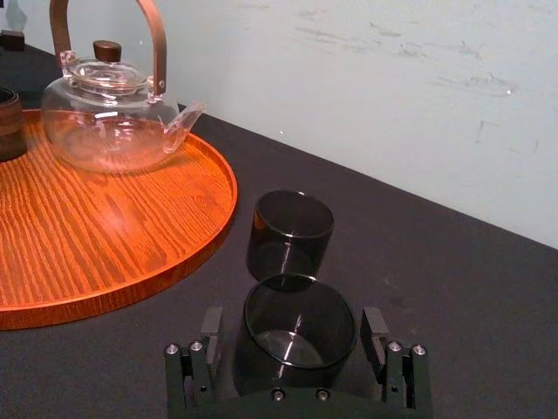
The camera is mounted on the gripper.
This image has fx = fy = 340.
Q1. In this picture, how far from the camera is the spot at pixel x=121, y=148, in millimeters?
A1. It's roughly 349 millimeters from the lens.

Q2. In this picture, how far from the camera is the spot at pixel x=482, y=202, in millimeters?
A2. It's roughly 449 millimeters from the lens.

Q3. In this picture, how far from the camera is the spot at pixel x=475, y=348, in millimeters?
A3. It's roughly 268 millimeters from the lens.

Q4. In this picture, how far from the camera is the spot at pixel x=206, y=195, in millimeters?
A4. It's roughly 368 millimeters from the lens.

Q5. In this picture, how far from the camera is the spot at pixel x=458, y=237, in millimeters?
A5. It's roughly 399 millimeters from the lens.

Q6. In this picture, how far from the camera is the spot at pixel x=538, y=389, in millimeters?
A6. It's roughly 247 millimeters from the lens.

